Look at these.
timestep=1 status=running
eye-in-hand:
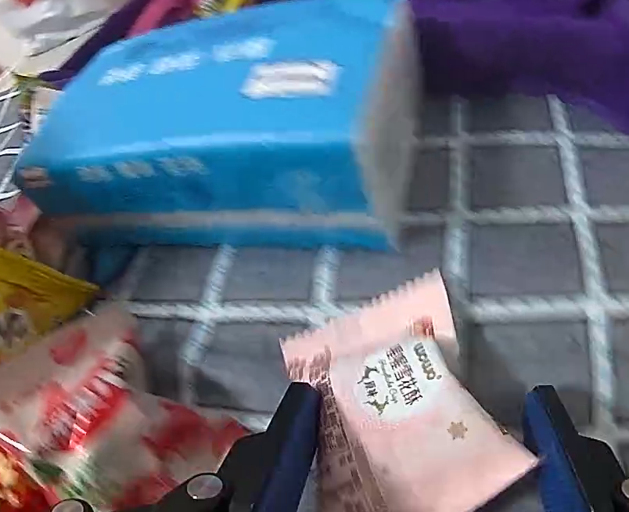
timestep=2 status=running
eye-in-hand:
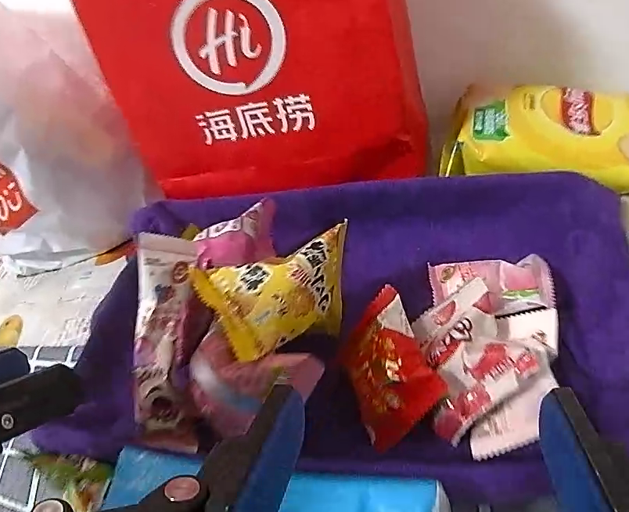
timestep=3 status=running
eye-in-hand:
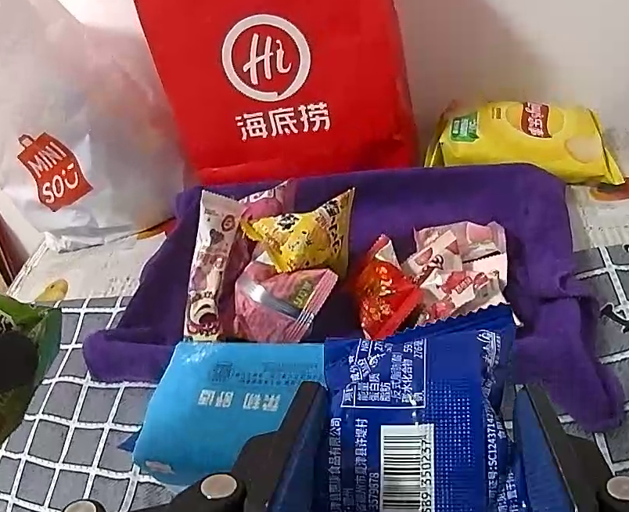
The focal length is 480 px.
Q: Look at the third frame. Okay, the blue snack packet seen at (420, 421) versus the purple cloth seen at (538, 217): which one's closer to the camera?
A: the blue snack packet
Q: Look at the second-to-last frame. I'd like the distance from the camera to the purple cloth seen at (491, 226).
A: 30.5 centimeters
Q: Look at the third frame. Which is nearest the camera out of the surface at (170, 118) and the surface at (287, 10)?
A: the surface at (287, 10)
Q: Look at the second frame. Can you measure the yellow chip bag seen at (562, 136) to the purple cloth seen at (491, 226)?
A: 9.5 centimeters
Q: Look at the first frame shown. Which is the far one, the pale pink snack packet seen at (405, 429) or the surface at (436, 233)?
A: the surface at (436, 233)
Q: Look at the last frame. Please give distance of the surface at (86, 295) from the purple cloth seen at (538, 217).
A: 44.5 centimeters
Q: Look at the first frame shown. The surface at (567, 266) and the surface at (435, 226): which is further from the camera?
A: the surface at (435, 226)
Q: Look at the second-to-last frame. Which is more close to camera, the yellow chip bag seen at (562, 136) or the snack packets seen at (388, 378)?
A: the snack packets
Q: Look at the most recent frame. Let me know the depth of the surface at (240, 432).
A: 23.5 centimeters
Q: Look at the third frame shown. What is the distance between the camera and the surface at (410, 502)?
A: 9.3 centimeters
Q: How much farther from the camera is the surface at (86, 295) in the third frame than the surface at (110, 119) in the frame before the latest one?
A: 7.3 centimeters
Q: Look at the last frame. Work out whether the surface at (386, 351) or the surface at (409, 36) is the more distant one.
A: the surface at (409, 36)
